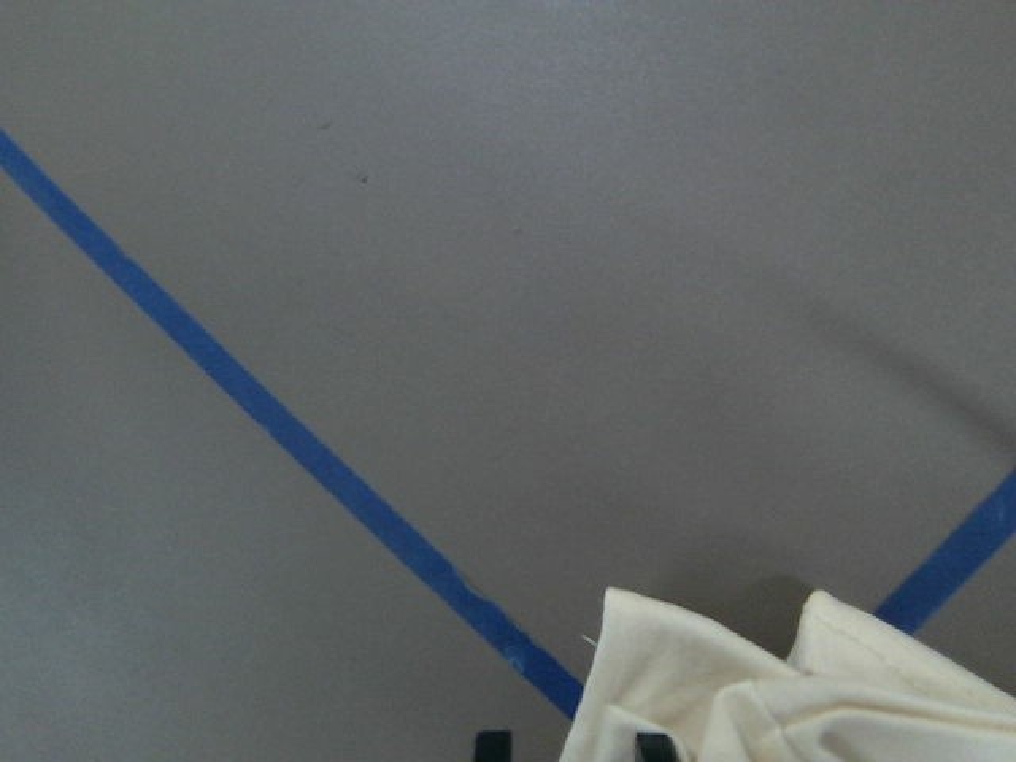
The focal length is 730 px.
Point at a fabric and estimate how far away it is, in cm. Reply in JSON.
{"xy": [859, 694], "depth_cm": 16.9}
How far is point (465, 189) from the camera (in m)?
0.211
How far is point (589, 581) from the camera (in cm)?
20.0
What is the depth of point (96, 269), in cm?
24.6
